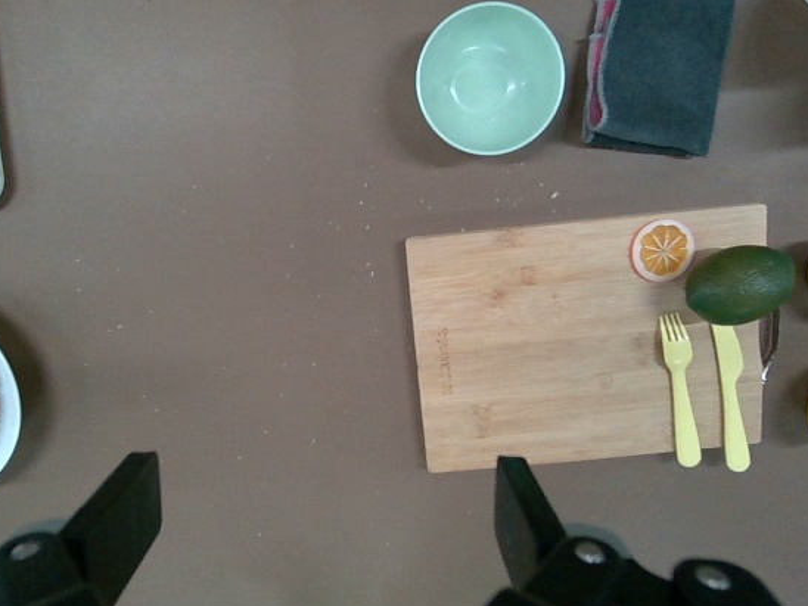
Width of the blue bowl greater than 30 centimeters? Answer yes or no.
no
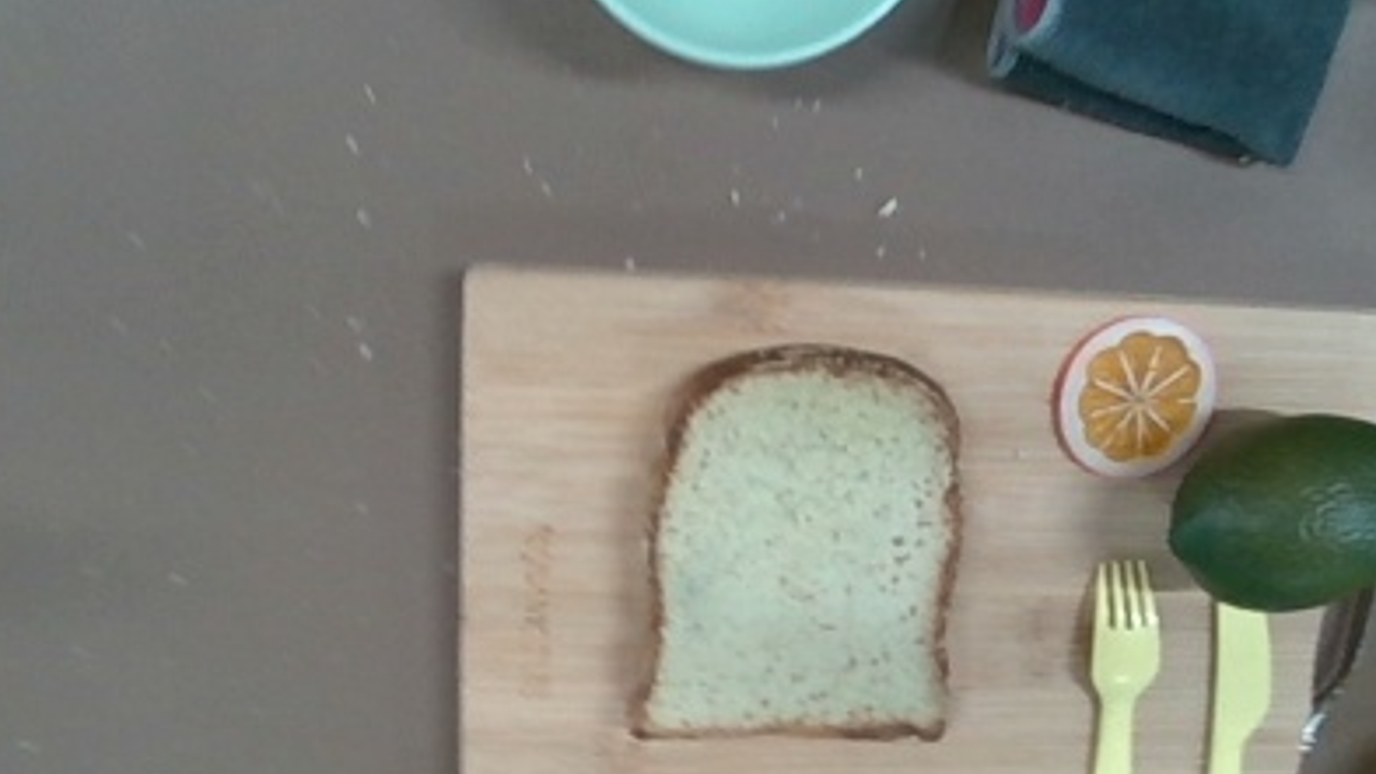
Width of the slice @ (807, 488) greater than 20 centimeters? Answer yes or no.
no
